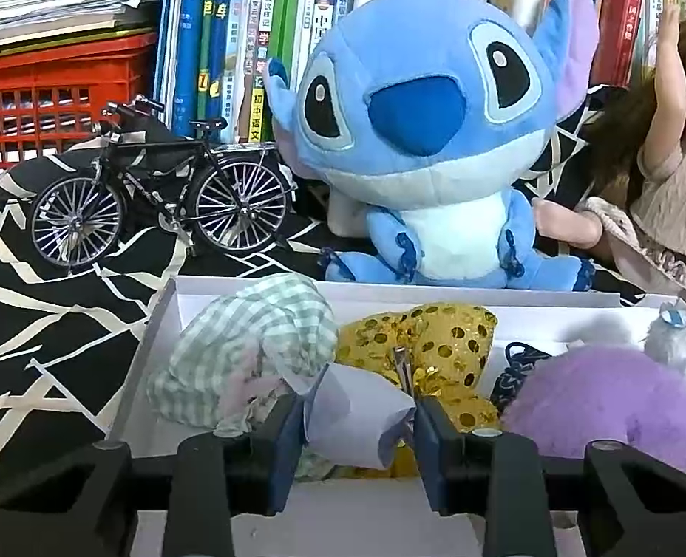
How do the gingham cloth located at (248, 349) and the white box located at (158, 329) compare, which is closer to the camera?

The gingham cloth.

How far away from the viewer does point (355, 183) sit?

0.299 m.

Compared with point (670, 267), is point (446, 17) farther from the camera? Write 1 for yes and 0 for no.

0

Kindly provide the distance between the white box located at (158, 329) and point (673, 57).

0.356 m.

